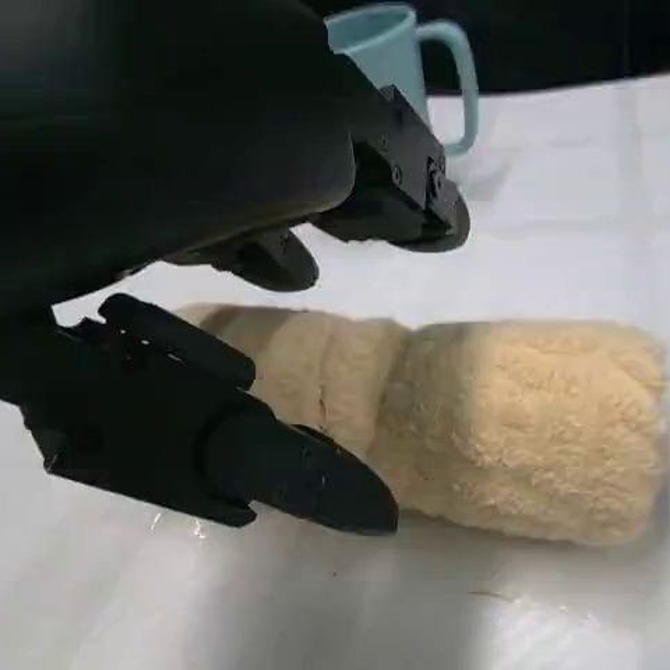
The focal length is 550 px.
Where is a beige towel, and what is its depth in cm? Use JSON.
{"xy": [515, 429], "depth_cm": 13.9}
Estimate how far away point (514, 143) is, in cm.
35.3
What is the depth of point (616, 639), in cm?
14.0
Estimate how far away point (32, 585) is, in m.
0.205
